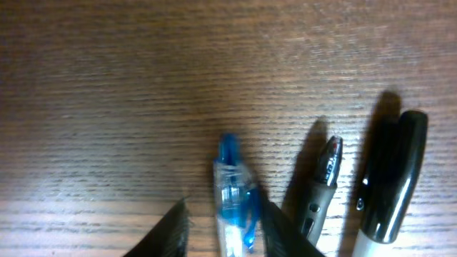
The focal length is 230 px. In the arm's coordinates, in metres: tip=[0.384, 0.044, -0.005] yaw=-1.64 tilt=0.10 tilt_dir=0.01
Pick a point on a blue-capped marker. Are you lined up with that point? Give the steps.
Blue-capped marker: pixel (235, 186)
Going straight down, the gripper lands at: (225, 212)
Offset right in the picture: about 0.004 m
Offset up in the picture: about 0.015 m
Picture right, in the arm's axes = (cos(yaw), sin(yaw)) = (cos(-1.64), sin(-1.64)) = (-0.069, -0.998)
Picture up, in the arm's axes = (-sin(yaw), cos(yaw)) = (0.998, -0.069)
Move = offset right * picture right + offset up * picture up = 0.004 * (-0.069, -0.998) + 0.015 * (0.998, -0.069) = (0.015, -0.005) m
New position = tip + move = (0.384, 0.044) + (0.015, -0.005) = (0.399, 0.039) m
Distance to move = sqrt(0.015^2 + (-0.005)^2) = 0.016 m
Lined up (within 0.02 m)? 0.016 < 0.02, so yes
